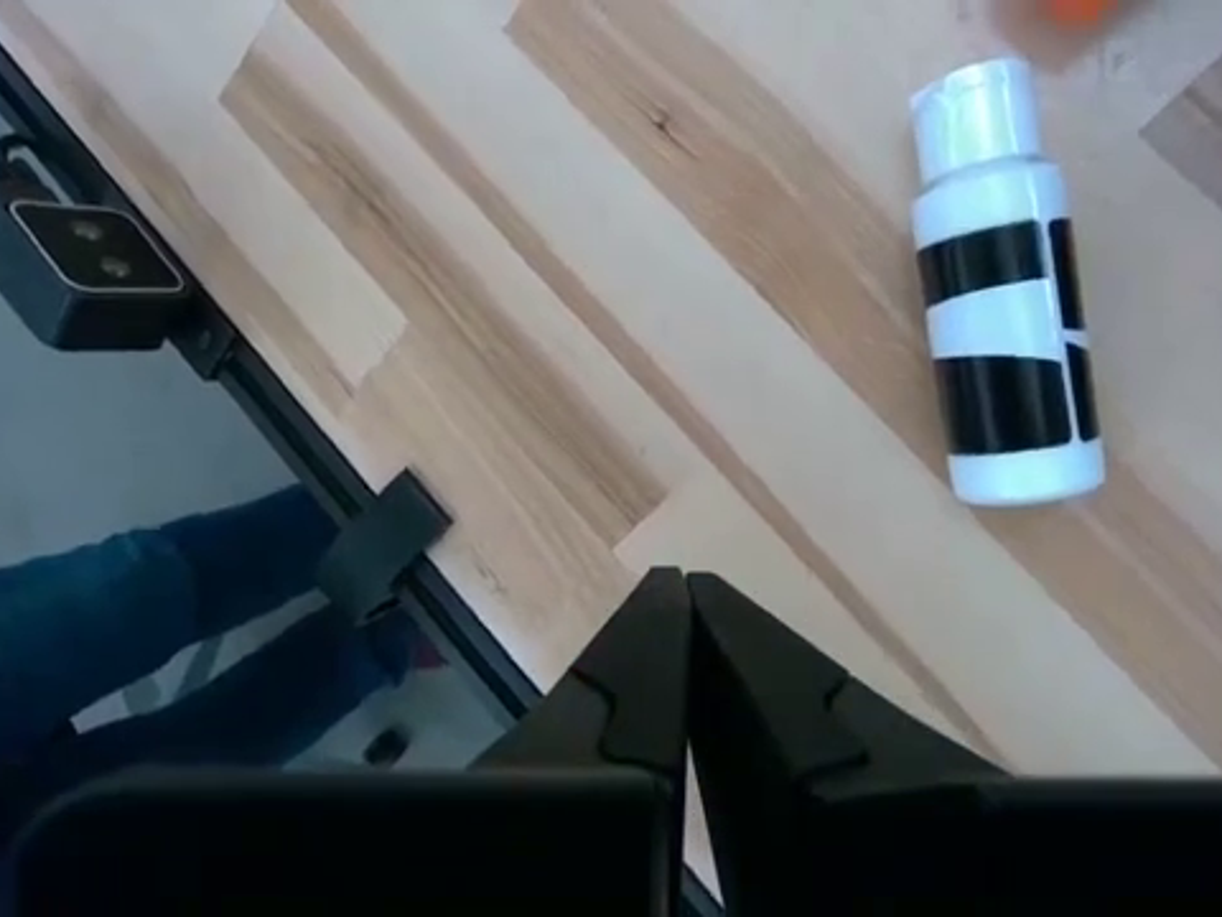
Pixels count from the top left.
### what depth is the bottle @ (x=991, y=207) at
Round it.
0.18 metres.

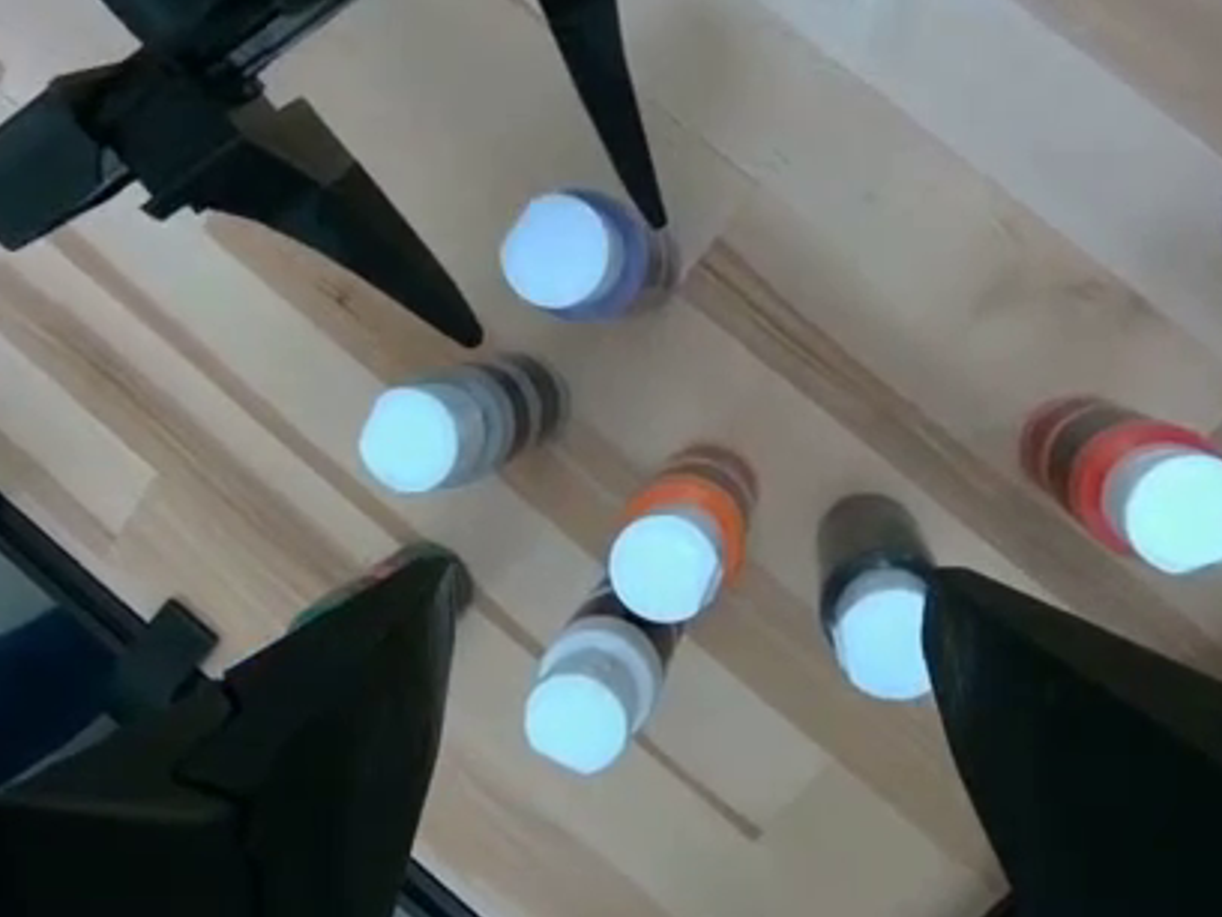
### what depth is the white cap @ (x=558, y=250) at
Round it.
0.23 metres.

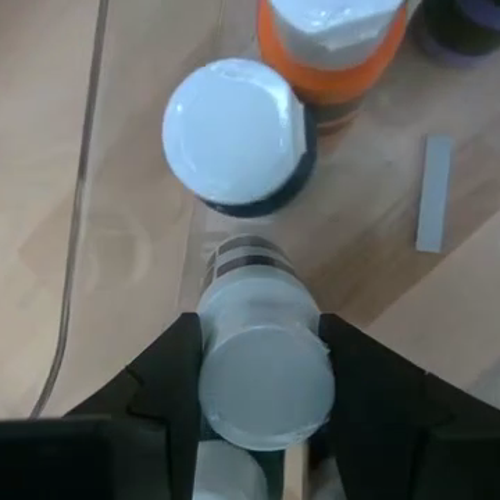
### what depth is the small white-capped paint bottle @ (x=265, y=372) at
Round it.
0.08 metres.

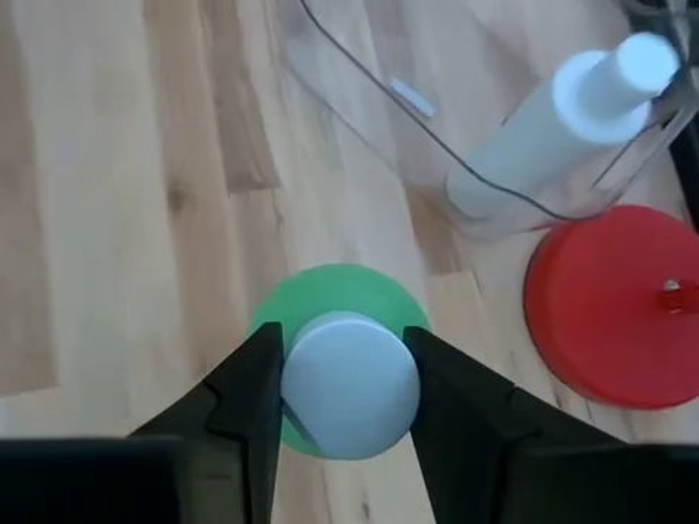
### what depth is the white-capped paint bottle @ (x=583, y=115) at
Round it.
0.22 metres.

